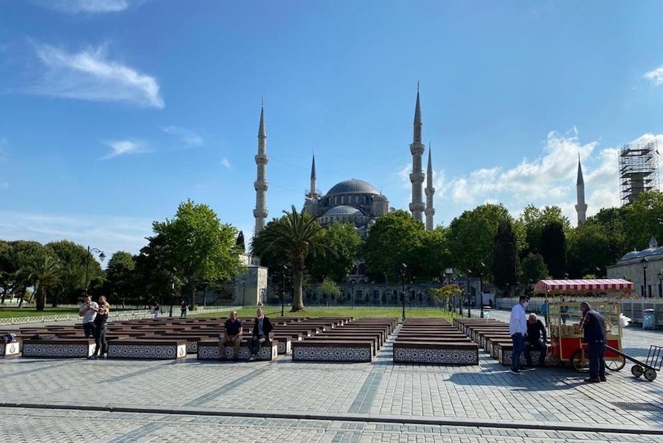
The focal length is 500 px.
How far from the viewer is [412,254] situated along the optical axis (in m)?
66.4

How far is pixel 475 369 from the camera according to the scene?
1109 centimetres

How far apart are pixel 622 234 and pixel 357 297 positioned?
3473 cm

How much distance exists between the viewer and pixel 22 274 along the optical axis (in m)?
43.8

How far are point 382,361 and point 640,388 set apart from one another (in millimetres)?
5499

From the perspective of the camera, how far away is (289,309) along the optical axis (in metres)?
43.8

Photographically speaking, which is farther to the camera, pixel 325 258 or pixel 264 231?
pixel 325 258

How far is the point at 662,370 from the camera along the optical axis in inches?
439

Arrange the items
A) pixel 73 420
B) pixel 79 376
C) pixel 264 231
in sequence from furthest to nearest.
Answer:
pixel 264 231 → pixel 79 376 → pixel 73 420

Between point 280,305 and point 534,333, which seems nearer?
point 534,333

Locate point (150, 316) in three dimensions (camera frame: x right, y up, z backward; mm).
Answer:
(-13524, -7071, -37062)

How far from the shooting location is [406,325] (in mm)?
18359

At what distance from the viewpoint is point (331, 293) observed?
217 ft

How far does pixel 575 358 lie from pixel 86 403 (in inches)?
376

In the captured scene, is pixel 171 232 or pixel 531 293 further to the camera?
pixel 531 293

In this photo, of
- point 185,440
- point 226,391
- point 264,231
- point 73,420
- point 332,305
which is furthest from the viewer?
point 332,305

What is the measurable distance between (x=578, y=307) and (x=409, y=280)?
188 ft

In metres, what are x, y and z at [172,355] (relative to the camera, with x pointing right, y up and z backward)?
(-4.15, -3.49, -12.94)

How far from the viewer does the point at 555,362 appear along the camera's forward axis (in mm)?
11250

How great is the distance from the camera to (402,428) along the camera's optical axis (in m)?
6.54

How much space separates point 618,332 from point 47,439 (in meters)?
11.1

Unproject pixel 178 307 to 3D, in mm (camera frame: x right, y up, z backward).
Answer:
(-14574, -8184, -47188)

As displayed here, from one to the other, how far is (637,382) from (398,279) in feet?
193
